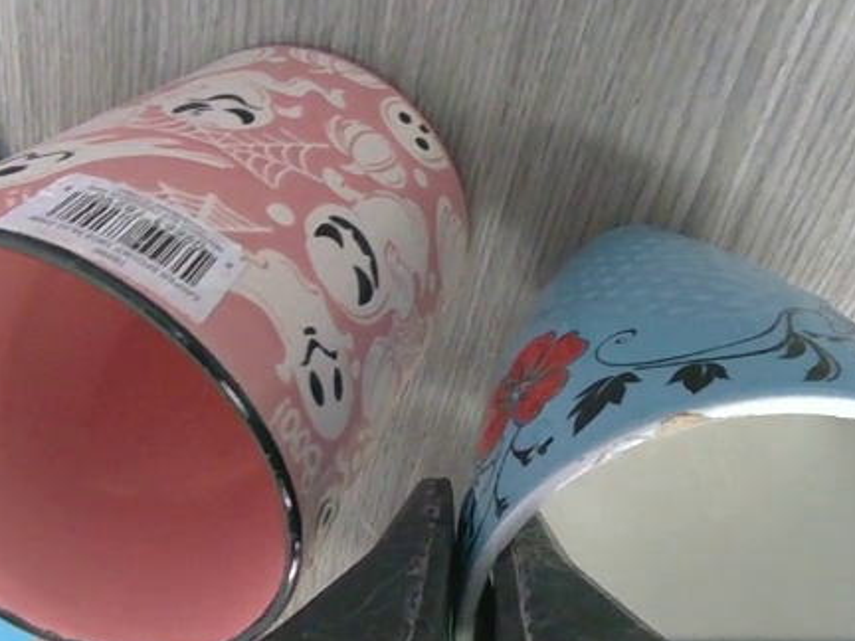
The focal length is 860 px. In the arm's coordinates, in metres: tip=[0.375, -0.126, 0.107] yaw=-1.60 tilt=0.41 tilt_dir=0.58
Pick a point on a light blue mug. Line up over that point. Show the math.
Light blue mug: at (751, 473)
Going straight down, the gripper lands at: (565, 292)
Gap right in the picture ~ 0.048 m
Gap up in the picture ~ -0.010 m
Picture right, in the arm's axes = (cos(yaw), sin(yaw)) = (cos(-1.60), sin(-1.60)) = (-0.029, -1.000)
Picture up, in the arm's axes = (-sin(yaw), cos(yaw)) = (1.000, -0.029)
Move = gap right * picture right + gap up * picture up = 0.048 * (-0.029, -1.000) + (-0.010) * (1.000, -0.029) = (-0.011, -0.048) m
Goal = tip + move = (0.375, -0.126) + (-0.011, -0.048) = (0.364, -0.174) m
Distance to move = sqrt((-0.011)**2 + (-0.048)**2) = 0.049 m
Already lined up (within 0.02 m)? 0.049 >= 0.02, so no
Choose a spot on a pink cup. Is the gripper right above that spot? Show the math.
Pink cup: at (109, 345)
Going straight down, the gripper lands at: (565, 292)
Gap right in the picture ~ -0.089 m
Gap up in the picture ~ 0.008 m, ignoring height (the point only appears below the landing spot because of the viewpoint)
Picture right, in the arm's axes = (cos(yaw), sin(yaw)) = (cos(-1.60), sin(-1.60)) = (-0.029, -1.000)
Picture up, in the arm's axes = (-sin(yaw), cos(yaw)) = (1.000, -0.029)
Move = gap right * picture right + gap up * picture up = -0.089 * (-0.029, -1.000) + 0.008 * (1.000, -0.029) = (0.011, 0.089) m
Goal = tip + move = (0.375, -0.126) + (0.011, 0.089) = (0.386, -0.037) m
Distance to move = sqrt(0.011**2 + 0.089**2) = 0.090 m
Lined up (within 0.02 m)? 0.090 >= 0.02, so no
